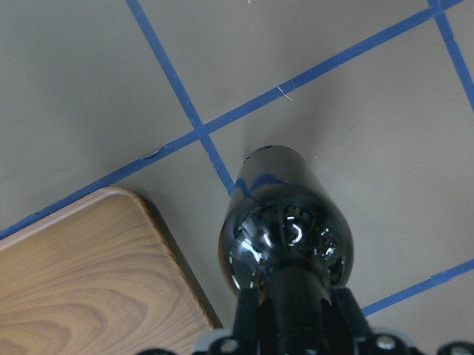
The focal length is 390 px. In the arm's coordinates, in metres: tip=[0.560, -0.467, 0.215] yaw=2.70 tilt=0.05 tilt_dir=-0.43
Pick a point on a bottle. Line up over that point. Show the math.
Bottle: pixel (286, 235)
Spot straight below the gripper: (290, 202)
Offset right in the image ≈ -0.003 m
Offset up in the image ≈ 0.025 m, ignoring height (the point only appears below the landing spot because of the viewpoint)
Image right, in the arm's axes = (cos(yaw), sin(yaw)) = (cos(2.70), sin(2.70)) = (-0.904, 0.427)
Image up, in the arm's axes = (-sin(yaw), cos(yaw)) = (-0.427, -0.904)
Move = offset right · image right + offset up · image up = -0.003 · (-0.904, 0.427) + 0.025 · (-0.427, -0.904) = (-0.008, -0.024) m
New position = tip + move = (0.560, -0.467) + (-0.008, -0.024) = (0.552, -0.491) m
Distance to move = √((-0.008)² + (-0.024)²) = 0.025 m
Already lined up (within 0.02 m)? 0.025 ≥ 0.02, so no
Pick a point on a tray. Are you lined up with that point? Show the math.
Tray: pixel (81, 278)
Spot straight below the gripper: (290, 202)
Offset right in the image ≈ -0.220 m
Offset up in the image ≈ -0.077 m
Image right, in the arm's axes = (cos(yaw), sin(yaw)) = (cos(2.70), sin(2.70)) = (-0.904, 0.427)
Image up, in the arm's axes = (-sin(yaw), cos(yaw)) = (-0.427, -0.904)
Move = offset right · image right + offset up · image up = -0.220 · (-0.904, 0.427) + (-0.077) · (-0.427, -0.904) = (0.232, -0.024) m
New position = tip + move = (0.560, -0.467) + (0.232, -0.024) = (0.792, -0.491) m
Distance to move = √(0.232² + (-0.024)²) = 0.233 m
Lined up (within 0.02 m)? 0.233 ≥ 0.02, so no
